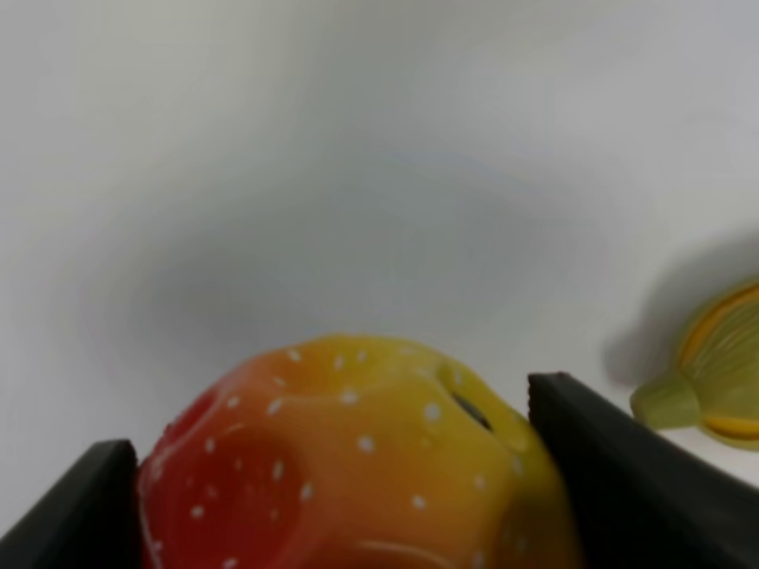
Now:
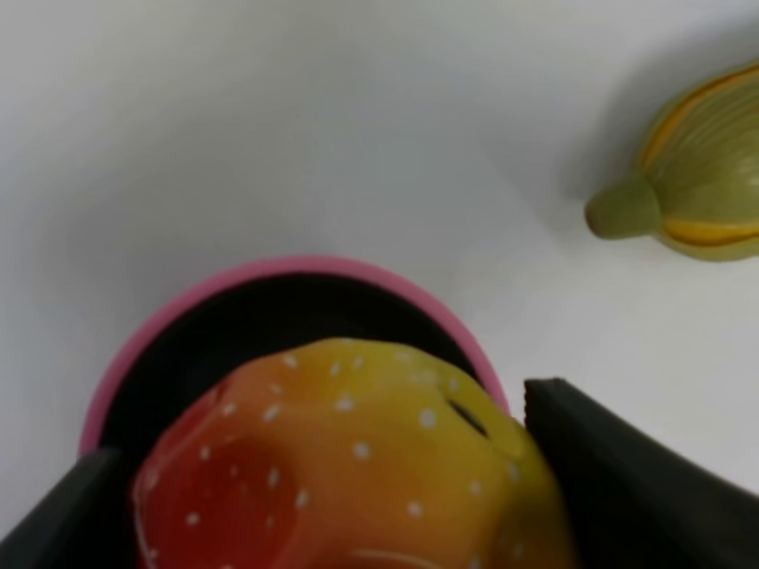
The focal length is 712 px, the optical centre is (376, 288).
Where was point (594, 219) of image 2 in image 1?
[640, 410]
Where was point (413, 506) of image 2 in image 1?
moved
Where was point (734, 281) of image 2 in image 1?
out of view
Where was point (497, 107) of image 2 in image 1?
[547, 304]
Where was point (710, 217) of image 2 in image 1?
[746, 414]
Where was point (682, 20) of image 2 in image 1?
[710, 232]
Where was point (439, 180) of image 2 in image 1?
[497, 368]
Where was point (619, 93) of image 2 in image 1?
[656, 294]
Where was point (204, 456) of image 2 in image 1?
on the gripper
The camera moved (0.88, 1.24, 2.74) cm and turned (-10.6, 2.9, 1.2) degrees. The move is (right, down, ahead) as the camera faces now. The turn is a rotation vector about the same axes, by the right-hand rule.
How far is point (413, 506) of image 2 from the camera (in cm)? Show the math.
Same point in image 1: it moved, so can't triangulate
Estimated depth: about 8.4 cm
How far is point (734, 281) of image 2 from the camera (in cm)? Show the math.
Same point in image 1: out of view, so can't triangulate
Estimated depth: about 20.5 cm
